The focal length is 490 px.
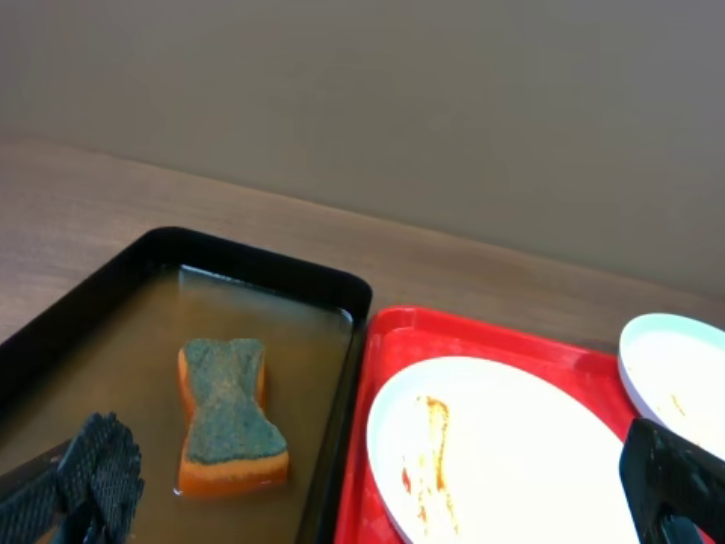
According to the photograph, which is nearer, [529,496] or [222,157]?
[529,496]

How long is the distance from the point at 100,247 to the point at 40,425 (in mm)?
197

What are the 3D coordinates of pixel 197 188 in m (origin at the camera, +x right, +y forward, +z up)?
(-0.188, 0.567, 0.096)

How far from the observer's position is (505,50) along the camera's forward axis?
516 mm

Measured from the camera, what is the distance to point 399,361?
38.1cm

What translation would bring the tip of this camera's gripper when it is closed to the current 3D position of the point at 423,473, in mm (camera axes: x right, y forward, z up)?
(34, 196, -87)

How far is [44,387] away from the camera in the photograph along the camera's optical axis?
284mm

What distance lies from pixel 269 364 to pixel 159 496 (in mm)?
114

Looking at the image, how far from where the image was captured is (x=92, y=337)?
1.070 feet

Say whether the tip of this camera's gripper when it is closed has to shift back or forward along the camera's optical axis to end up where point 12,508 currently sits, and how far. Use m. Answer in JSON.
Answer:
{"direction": "back", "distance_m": 0.029}

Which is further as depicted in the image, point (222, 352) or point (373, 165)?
point (373, 165)

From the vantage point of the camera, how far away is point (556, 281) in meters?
0.577

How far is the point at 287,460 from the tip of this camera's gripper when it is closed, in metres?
0.179

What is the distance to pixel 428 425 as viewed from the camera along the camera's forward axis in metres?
0.325

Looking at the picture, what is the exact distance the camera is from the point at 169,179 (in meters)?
0.569

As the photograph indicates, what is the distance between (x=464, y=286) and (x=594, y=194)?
0.224 m

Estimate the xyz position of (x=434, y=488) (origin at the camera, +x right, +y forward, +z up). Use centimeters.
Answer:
(4.2, 28.5, -12.7)

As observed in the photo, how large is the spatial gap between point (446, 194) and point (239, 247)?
0.295m

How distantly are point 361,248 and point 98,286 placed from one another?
0.268 meters

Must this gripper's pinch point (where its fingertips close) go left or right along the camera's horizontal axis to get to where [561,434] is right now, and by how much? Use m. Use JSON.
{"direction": "right", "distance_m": 0.139}

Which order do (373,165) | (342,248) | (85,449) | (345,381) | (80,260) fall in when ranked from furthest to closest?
(373,165) > (342,248) > (80,260) > (345,381) > (85,449)

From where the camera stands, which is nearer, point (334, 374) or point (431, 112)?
point (334, 374)

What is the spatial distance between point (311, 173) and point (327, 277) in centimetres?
23.0

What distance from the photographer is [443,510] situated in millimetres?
274

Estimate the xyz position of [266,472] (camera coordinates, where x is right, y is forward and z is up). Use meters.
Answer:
(-0.049, 0.250, -0.102)

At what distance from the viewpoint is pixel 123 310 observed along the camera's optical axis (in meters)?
0.356

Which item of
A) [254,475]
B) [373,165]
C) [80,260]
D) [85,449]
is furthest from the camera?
[373,165]
